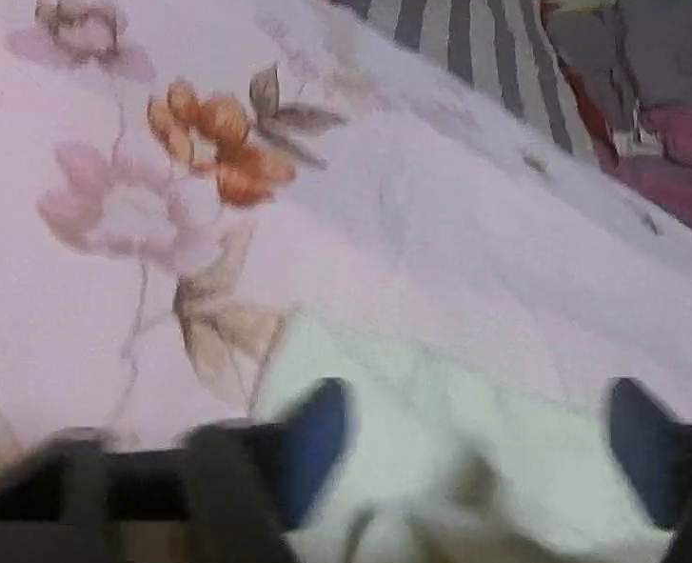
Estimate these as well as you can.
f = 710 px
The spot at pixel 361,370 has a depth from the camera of 229 millimetres.
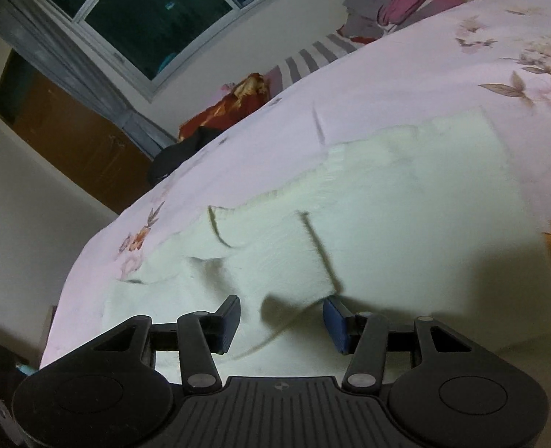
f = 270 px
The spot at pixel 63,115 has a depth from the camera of 1632 millimetres.
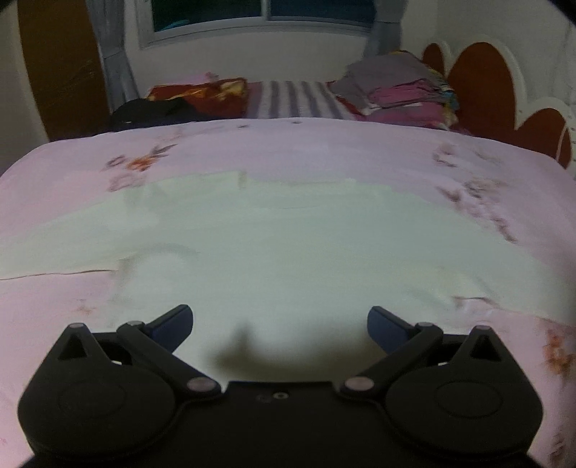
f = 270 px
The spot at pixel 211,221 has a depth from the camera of 321 millimetres.
